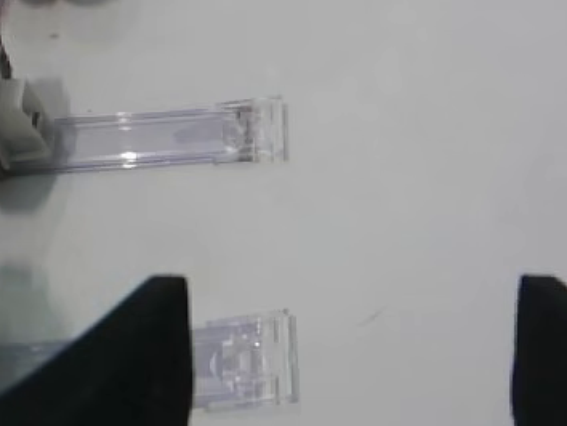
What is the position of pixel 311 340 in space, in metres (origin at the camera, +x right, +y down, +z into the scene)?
(0.011, 0.050, 0.314)

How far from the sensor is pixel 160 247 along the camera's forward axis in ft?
1.119

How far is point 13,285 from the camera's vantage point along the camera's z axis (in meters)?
0.333

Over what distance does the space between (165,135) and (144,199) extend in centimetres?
3.6

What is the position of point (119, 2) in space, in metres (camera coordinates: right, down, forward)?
(-0.087, -0.113, 0.423)

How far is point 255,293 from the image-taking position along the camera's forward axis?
12.85 inches

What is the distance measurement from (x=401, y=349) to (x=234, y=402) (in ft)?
0.221

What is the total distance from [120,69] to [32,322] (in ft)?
0.451

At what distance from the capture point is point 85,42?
16.07 inches

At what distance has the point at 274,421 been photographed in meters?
0.299

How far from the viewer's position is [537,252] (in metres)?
0.333

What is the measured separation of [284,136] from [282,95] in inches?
1.10

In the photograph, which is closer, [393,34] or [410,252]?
[410,252]

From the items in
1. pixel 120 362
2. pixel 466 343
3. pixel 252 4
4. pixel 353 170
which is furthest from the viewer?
pixel 252 4

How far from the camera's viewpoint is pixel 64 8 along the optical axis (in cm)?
42.1

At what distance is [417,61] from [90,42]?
0.168 metres

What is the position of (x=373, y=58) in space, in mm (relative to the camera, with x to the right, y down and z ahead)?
(47, -80, 399)

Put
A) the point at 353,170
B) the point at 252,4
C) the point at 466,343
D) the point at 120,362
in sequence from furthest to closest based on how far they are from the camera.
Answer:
the point at 252,4 → the point at 353,170 → the point at 466,343 → the point at 120,362

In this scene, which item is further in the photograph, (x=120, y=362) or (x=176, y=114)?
(x=176, y=114)

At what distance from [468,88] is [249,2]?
5.10 inches

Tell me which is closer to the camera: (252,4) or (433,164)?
(433,164)

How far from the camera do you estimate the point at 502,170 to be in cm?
35.6

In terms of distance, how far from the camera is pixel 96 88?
1.284 ft
